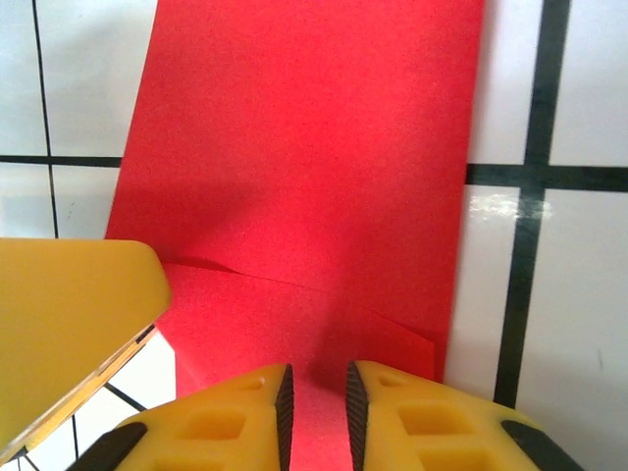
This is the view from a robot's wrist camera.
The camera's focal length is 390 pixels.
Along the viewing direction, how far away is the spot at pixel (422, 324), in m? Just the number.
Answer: 0.082
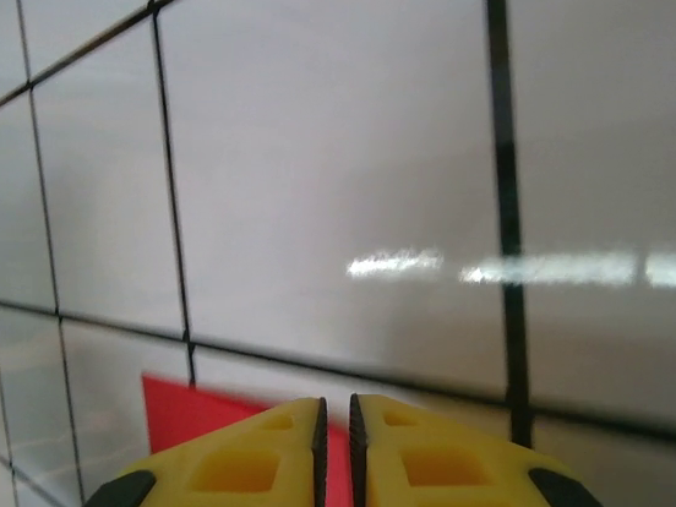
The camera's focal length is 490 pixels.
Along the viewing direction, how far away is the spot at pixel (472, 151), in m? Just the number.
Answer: 0.085
